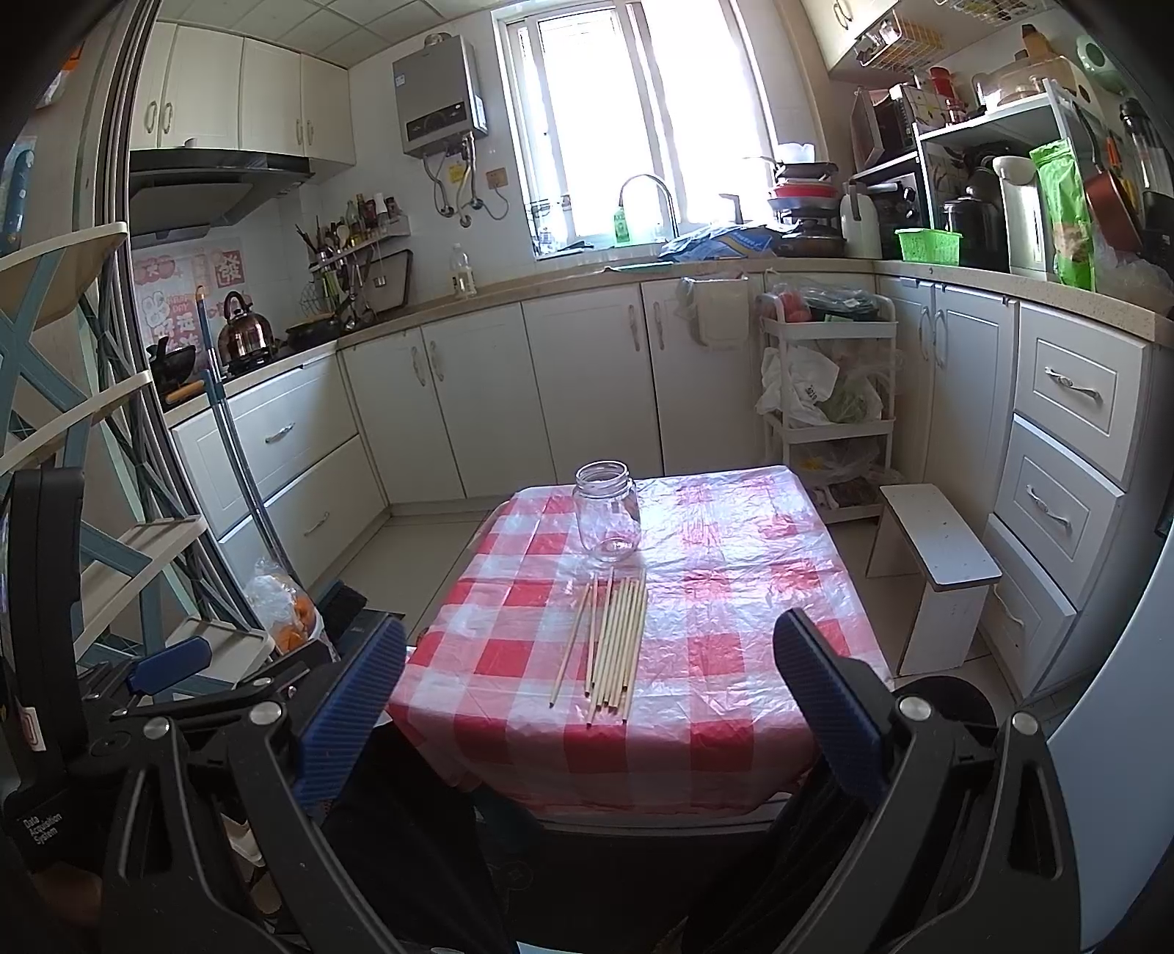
Let's figure out how wide the jar is. Answer in inches. Return JSON. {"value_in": 3.2}
How long is the jar please (inches)? Return JSON. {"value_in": 5.3}
Report the depth value at the jar. Answer in inches. Return JSON. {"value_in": 22.0}
